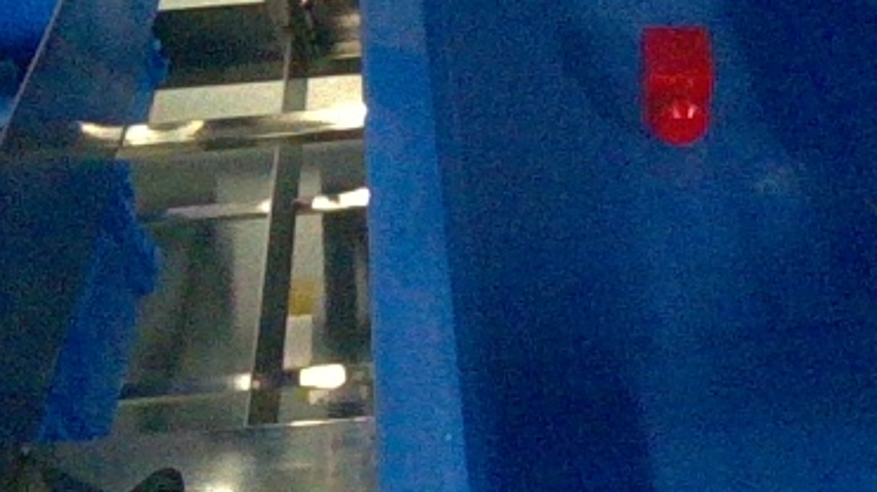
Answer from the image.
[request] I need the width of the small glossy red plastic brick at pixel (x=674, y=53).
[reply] approximately 3.3 cm
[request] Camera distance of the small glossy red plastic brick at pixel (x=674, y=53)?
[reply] approximately 46.0 cm
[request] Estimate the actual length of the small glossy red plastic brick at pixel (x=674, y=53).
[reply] approximately 5.9 cm
